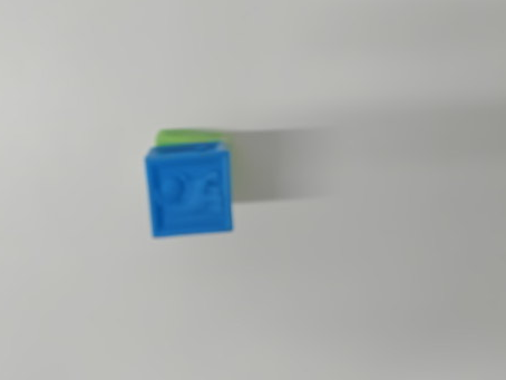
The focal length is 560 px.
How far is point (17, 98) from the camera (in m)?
0.444
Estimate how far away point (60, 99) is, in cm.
44.4
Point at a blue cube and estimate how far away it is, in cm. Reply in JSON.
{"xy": [188, 175], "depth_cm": 36.3}
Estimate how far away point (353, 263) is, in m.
0.480
